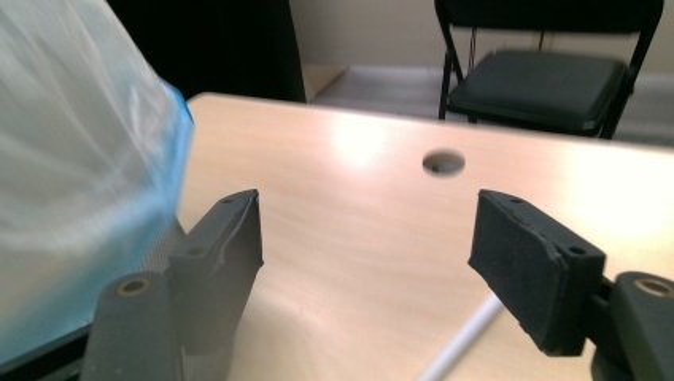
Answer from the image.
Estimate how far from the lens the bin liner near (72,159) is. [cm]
about 13.0 cm
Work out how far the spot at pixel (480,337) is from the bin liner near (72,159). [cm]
about 27.8 cm
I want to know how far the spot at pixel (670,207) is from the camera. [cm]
about 31.6 cm
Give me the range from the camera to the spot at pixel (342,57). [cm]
about 181.1 cm
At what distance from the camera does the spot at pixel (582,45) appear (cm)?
about 125.2 cm
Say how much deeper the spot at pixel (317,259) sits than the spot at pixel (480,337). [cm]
about 8.7 cm
